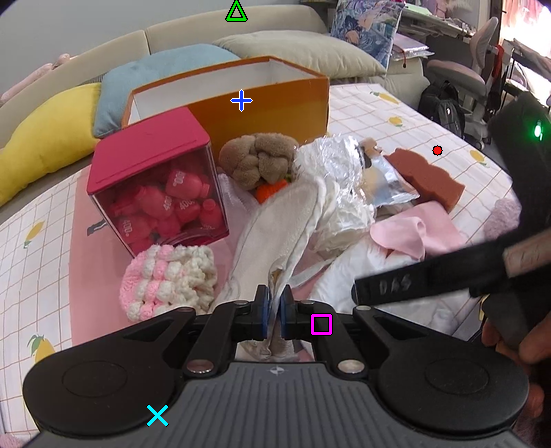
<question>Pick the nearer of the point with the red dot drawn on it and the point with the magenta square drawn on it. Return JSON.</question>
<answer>{"estimate": "point with the magenta square drawn on it"}</answer>
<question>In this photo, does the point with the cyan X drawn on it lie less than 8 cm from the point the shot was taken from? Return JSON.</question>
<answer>{"estimate": true}</answer>
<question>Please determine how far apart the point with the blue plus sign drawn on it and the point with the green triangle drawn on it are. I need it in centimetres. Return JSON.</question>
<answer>{"estimate_cm": 114.7}</answer>
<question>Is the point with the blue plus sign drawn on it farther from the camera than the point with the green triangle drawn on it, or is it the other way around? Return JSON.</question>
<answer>{"estimate": "point with the green triangle drawn on it"}</answer>
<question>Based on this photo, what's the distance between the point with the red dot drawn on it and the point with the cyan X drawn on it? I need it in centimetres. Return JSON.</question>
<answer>{"estimate_cm": 50.7}</answer>
